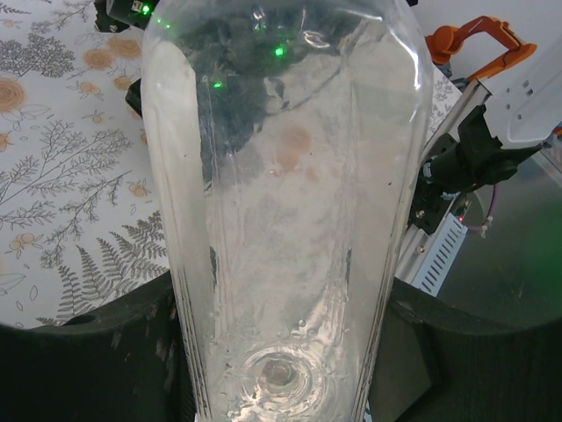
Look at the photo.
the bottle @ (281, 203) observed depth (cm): 10.0
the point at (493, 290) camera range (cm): 50.2
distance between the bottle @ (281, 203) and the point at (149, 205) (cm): 29.0
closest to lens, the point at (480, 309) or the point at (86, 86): point at (86, 86)
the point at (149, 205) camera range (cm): 35.7
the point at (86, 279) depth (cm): 31.1
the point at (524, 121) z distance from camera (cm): 36.5
